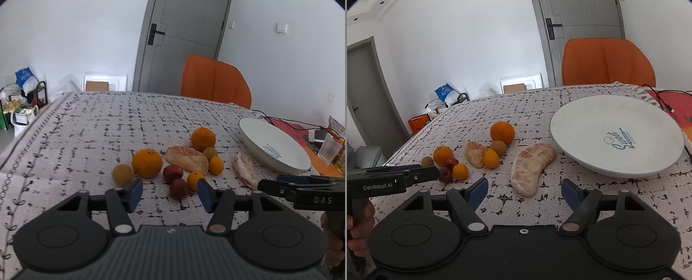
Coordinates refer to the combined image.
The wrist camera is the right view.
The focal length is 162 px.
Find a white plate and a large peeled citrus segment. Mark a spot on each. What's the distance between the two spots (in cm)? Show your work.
White plate: pixel (616, 131), depth ≈ 23.5 cm
Large peeled citrus segment: pixel (531, 166), depth ≈ 20.5 cm
Offset in the image plane ≈ 15.1 cm
Depth offset = 23.5 - 20.5 = 3.0 cm
Distance = √(offset in the image plane² + depth offset²) = √(15.1² + 3.0²) = 15.4 cm
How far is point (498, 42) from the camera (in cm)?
147.5
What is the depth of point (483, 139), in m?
0.30
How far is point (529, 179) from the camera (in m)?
0.19
